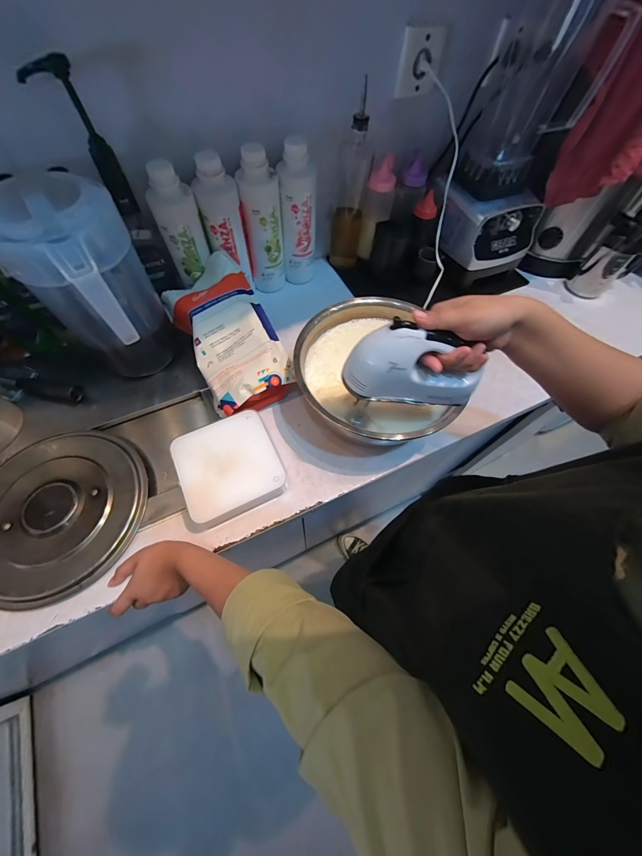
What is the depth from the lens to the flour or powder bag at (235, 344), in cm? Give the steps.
Edges: (208, 258), (280, 399)
True size across the line of sight: about 30.9 cm
Apparent size = sqrt((280 - 208)^2 + (399 - 258)^2) = 158 px
Focal length: about 300 px
Distance from the camera = focal length * true size / apparent size = 300 * 30.9 / 158 = 58.7 cm
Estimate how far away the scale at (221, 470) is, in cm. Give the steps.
Edges: (180, 490), (276, 451)
True size across the line of sight: about 17.3 cm
Apparent size = sqrt((276 - 180)^2 + (490 - 451)^2) = 104 px
Distance from the camera = focal length * true size / apparent size = 300 * 17.3 / 104 = 49.9 cm
